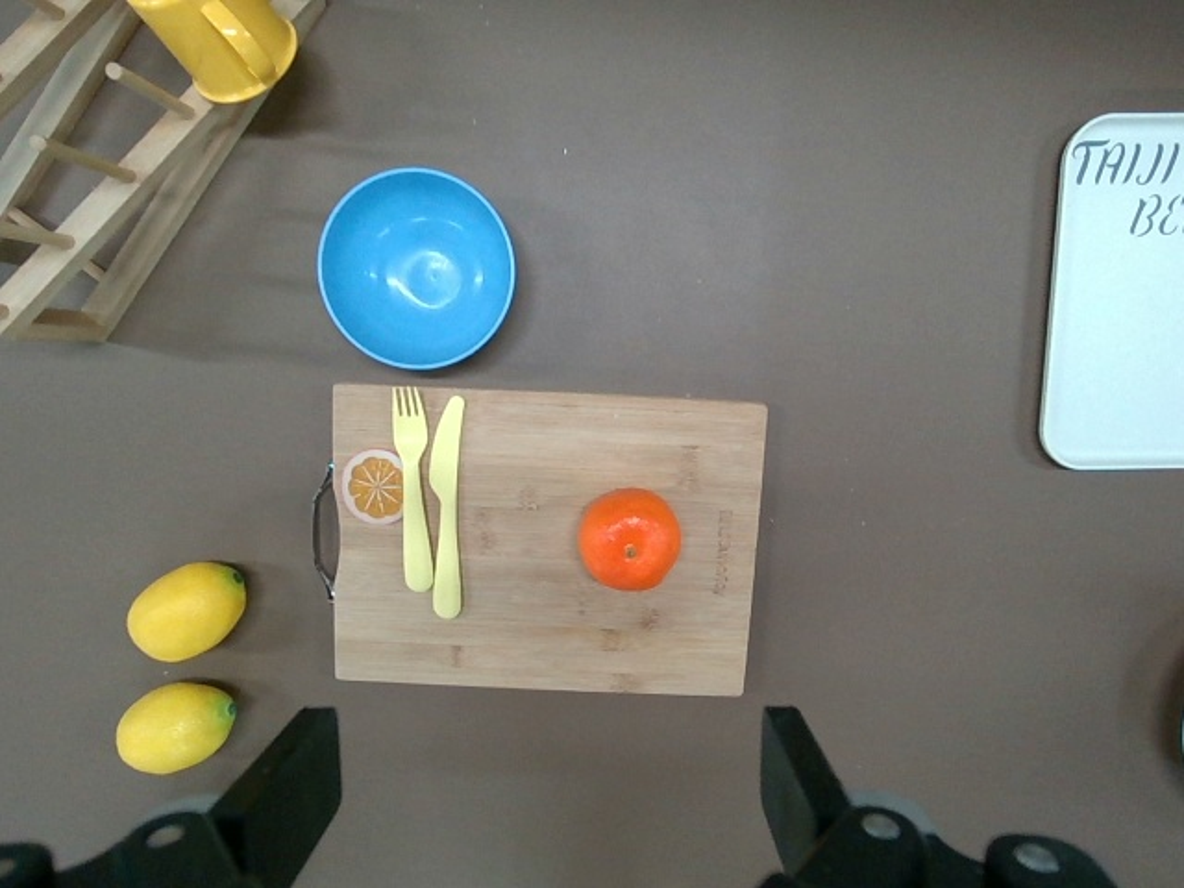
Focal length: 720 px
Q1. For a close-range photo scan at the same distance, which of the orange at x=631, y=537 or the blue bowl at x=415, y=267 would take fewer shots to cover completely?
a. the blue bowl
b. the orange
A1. b.

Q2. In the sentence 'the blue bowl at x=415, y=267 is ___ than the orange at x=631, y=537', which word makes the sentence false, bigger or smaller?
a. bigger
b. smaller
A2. b.

